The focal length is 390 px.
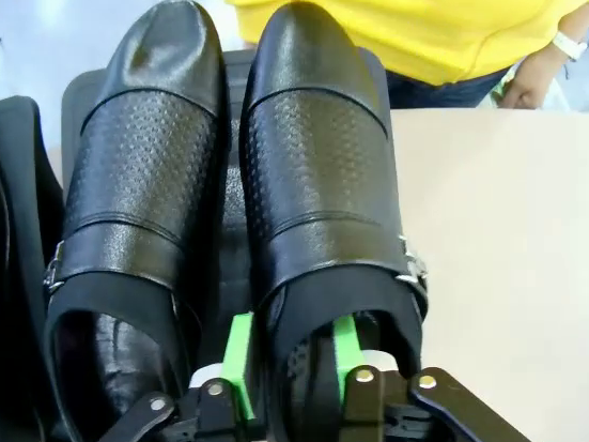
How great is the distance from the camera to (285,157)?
0.505 feet

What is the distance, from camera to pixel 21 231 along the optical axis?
20.7cm

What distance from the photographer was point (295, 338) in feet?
0.372

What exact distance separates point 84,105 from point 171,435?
0.652 ft

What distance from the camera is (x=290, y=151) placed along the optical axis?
0.154 meters

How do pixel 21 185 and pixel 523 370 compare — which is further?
pixel 523 370

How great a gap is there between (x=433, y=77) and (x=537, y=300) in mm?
266

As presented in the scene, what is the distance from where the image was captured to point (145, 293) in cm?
13.6

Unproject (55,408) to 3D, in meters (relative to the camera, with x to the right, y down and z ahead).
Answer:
(-0.169, 0.132, 0.215)

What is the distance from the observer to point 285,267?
12.6 cm

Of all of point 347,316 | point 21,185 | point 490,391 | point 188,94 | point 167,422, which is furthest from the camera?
point 490,391

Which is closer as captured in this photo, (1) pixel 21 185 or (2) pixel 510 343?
(1) pixel 21 185

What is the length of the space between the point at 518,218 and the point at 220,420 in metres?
0.367

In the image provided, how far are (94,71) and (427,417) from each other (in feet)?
0.832

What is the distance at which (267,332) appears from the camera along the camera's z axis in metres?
0.123

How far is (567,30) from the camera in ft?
1.244

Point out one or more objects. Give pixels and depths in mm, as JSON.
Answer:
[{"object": "black stand", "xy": [233, 252], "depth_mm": 229}, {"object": "black perforated loafer", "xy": [320, 176], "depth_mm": 147}]

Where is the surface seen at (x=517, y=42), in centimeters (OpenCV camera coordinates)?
(25.3, -20.2, 35.6)
